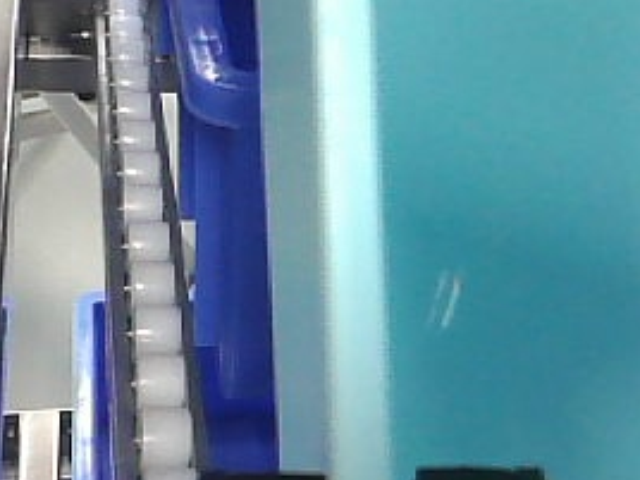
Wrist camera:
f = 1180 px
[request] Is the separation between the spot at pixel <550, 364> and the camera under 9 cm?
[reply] no
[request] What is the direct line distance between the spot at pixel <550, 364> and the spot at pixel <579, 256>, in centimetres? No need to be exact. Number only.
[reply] 2
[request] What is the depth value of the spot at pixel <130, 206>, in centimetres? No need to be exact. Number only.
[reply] 68
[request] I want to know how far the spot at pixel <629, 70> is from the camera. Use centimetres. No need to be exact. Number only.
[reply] 21
